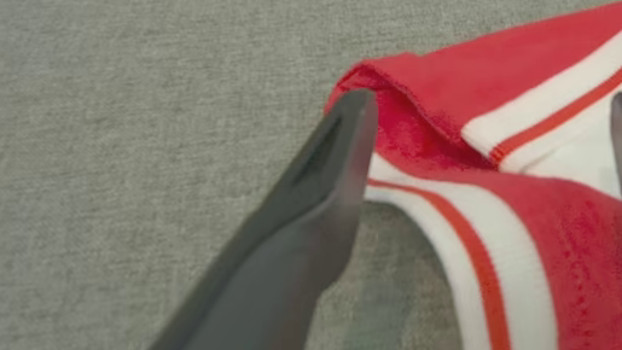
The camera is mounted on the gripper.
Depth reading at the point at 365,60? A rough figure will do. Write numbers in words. Fifteen centimetres.
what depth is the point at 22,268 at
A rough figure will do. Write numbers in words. Fifteen centimetres.
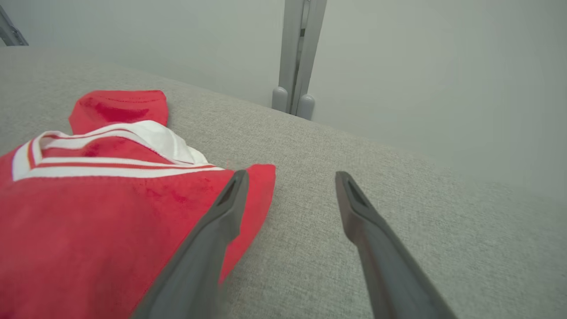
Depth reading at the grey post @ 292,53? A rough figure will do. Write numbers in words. Forty-nine centimetres.
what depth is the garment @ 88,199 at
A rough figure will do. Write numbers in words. Ten centimetres.
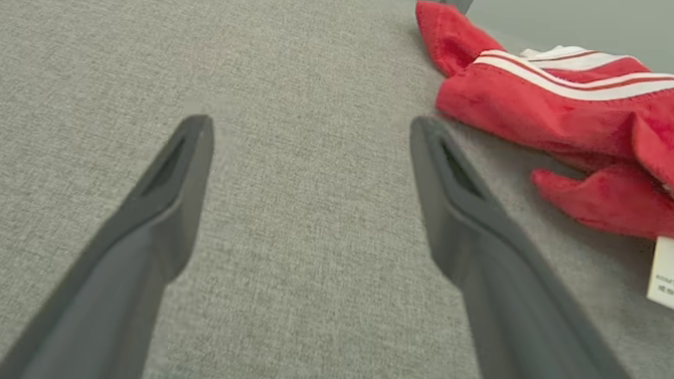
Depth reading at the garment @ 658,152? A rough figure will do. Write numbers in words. Twenty-one centimetres.
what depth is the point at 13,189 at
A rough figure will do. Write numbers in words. Seventeen centimetres.
